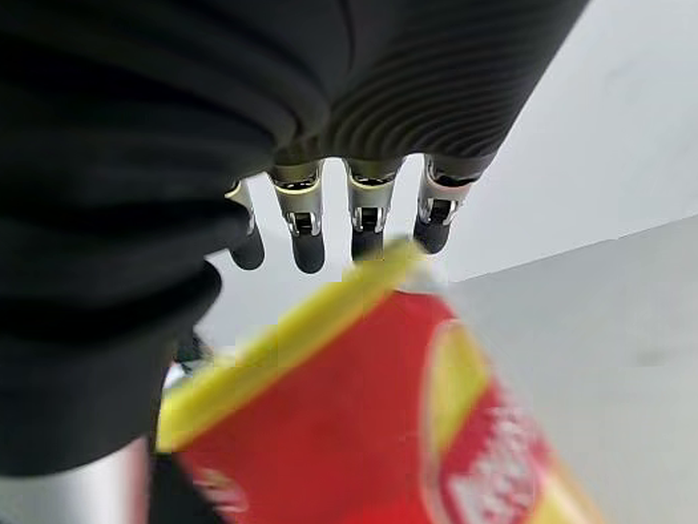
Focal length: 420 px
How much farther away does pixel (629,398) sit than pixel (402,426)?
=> about 240 mm
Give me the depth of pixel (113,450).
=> about 71 mm
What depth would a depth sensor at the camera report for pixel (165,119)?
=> about 48 mm
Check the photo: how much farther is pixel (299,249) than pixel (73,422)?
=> about 108 mm
